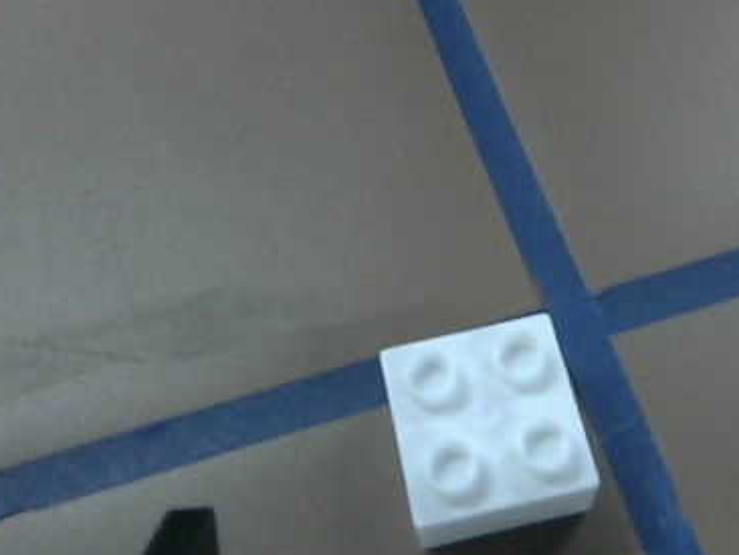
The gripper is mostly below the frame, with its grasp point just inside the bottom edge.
- Which one, up or down in the camera frame, makes the tool point straight at the block? Reply in plain English.
- In the camera picture, the jaws need to travel toward the block by going up.
